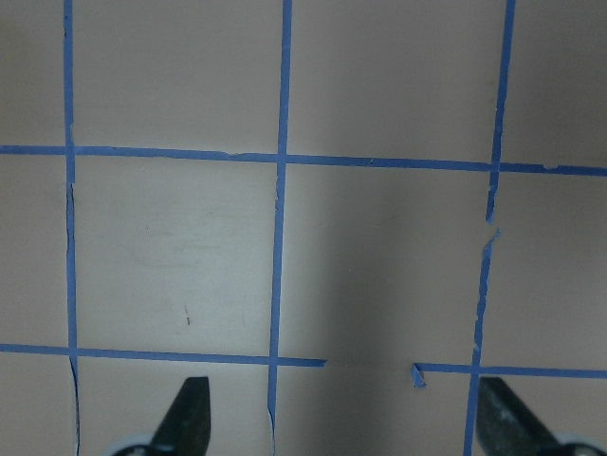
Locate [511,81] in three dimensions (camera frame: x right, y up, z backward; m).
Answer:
(0.226, 0.163, -0.483)

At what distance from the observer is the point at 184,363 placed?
20.69 inches

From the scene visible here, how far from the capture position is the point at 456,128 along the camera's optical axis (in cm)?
49.0

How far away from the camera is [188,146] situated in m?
0.495

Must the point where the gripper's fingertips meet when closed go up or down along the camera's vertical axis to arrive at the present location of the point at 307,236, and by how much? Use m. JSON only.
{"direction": "up", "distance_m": 0.050}

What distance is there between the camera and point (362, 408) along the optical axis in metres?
0.530

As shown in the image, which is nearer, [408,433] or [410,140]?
[410,140]

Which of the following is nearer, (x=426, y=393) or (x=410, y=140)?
(x=410, y=140)

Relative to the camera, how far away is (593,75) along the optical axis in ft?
1.579

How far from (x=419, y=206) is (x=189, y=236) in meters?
0.266

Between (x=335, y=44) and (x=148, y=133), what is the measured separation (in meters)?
0.230

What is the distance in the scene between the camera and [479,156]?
0.493 m

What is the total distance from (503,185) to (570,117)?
10.4cm

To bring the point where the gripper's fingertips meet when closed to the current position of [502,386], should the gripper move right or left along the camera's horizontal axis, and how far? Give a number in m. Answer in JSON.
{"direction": "right", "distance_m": 0.048}

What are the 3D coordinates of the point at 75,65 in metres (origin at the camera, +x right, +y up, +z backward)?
(-0.255, 0.182, -0.486)

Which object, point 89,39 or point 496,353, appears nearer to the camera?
point 89,39

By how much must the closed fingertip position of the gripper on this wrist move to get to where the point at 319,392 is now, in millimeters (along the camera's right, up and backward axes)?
(3, -138, -368)

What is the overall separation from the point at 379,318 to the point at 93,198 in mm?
359

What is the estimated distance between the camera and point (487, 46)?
47.9 centimetres

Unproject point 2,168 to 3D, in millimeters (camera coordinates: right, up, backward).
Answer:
(-347, 70, -500)

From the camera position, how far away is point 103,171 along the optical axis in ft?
1.639

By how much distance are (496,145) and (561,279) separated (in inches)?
6.85

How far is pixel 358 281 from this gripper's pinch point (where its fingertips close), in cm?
35.4

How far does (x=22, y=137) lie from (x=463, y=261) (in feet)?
1.712

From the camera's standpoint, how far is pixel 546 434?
112 millimetres
